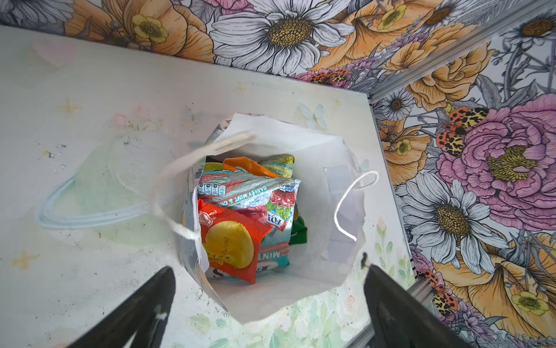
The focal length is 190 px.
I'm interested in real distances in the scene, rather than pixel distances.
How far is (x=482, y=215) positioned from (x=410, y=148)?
0.30 m

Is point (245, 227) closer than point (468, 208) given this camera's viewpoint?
Yes

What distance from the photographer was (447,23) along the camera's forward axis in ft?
1.74

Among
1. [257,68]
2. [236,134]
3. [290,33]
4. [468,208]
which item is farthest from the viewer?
[468,208]

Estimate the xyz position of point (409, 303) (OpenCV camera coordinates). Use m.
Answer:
(0.049, 0.045, 0.070)

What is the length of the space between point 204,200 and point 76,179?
0.23 m

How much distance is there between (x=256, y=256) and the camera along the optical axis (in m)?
0.22

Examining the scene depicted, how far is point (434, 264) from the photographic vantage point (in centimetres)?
76.2

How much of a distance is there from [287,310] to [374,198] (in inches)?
17.55

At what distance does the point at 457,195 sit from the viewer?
687mm

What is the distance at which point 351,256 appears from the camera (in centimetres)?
23.1

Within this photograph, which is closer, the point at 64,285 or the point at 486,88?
the point at 64,285

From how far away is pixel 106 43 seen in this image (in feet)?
1.24

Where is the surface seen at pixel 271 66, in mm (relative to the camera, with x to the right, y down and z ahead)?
(-5, -268, 541)

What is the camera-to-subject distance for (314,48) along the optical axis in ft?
1.68

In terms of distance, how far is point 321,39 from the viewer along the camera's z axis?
1.597ft

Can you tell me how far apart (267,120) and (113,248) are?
1.022 feet
